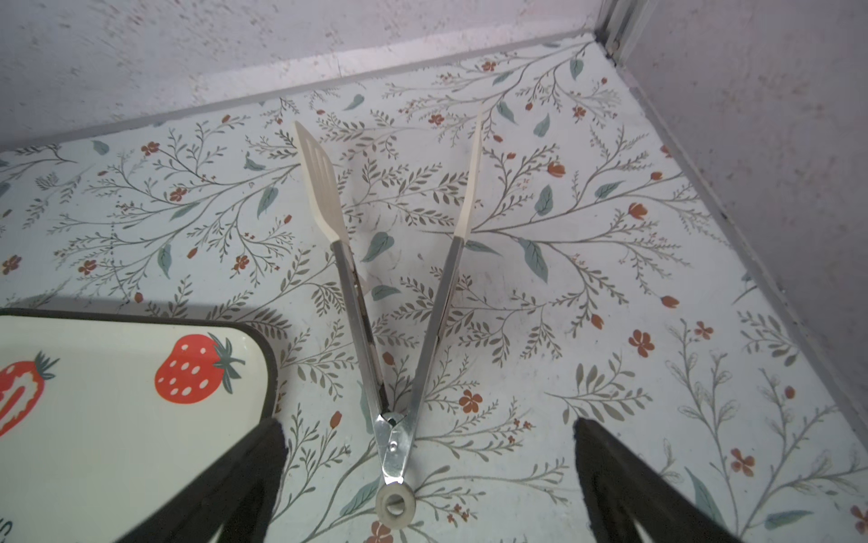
The horizontal offset in the image from the tool tip to the strawberry tray at column 131, row 398 is 214 millimetres to the left.
The axial distance from the jaws to the strawberry tray at column 131, row 398 is 89 millimetres.
